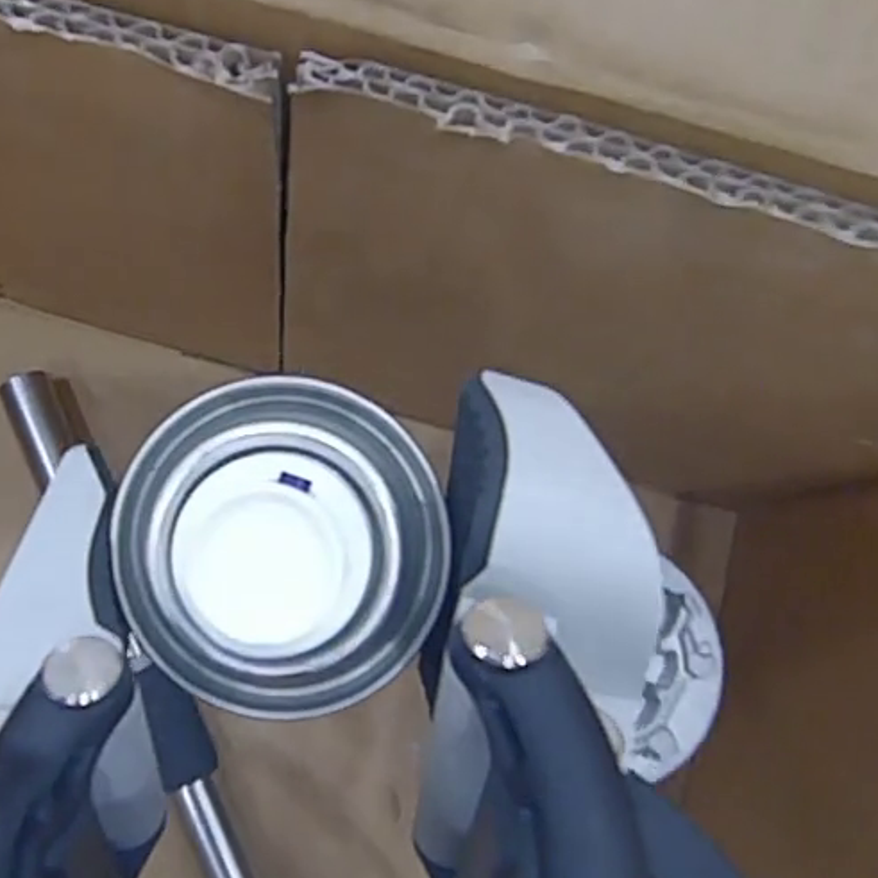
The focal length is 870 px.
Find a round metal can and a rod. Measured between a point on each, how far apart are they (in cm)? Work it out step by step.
Round metal can: pixel (281, 549), depth ≈ 9.9 cm
Rod: pixel (34, 399), depth ≈ 24.4 cm
Offset across the image ≈ 7.7 cm
Depth offset = 24.4 − 9.9 = 14.5 cm
Distance = √(offset across the image² + depth offset²) = √(7.7² + 14.5²) = 16.4 cm
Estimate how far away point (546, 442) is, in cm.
10.5
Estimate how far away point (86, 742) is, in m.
0.083
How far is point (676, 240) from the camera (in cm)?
11.9
